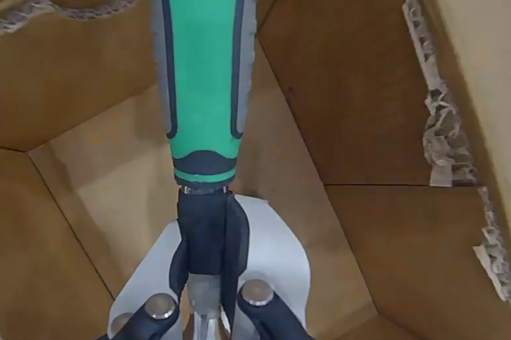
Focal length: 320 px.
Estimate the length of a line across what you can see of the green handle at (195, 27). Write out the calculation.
Physical size ≈ 2.6 cm
Opposite edges: (152, 27), (255, 27)
Size in the image = 255 − 152 = 103 px
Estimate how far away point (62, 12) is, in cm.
12.4
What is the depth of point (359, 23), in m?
0.154
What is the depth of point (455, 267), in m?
0.182
